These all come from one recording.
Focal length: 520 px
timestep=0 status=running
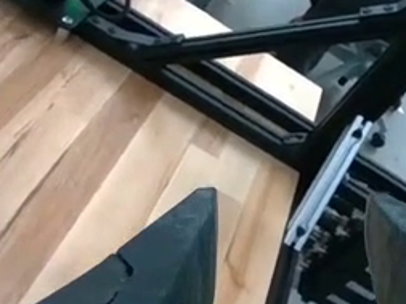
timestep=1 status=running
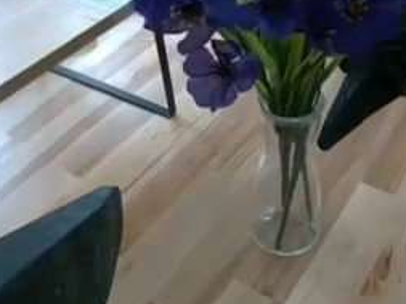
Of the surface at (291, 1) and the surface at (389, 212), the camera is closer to the surface at (291, 1).
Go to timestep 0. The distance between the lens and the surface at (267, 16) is 2.42 metres.
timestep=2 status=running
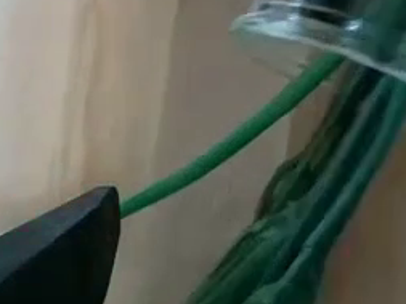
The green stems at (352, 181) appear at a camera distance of 0.10 metres.
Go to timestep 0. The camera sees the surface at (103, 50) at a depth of 0.59 metres.
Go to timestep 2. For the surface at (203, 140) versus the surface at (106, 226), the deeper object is the surface at (203, 140).
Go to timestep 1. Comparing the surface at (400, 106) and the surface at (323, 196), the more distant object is the surface at (400, 106).
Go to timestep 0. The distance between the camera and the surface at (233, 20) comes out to 2.27 metres.
